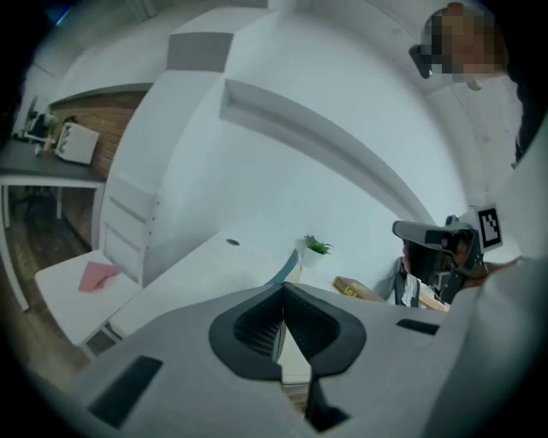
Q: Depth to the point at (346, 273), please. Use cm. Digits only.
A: 79.8
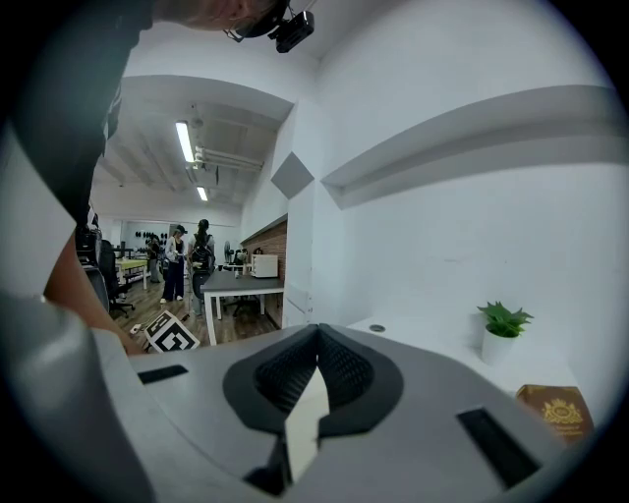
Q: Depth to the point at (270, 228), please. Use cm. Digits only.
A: 214.0
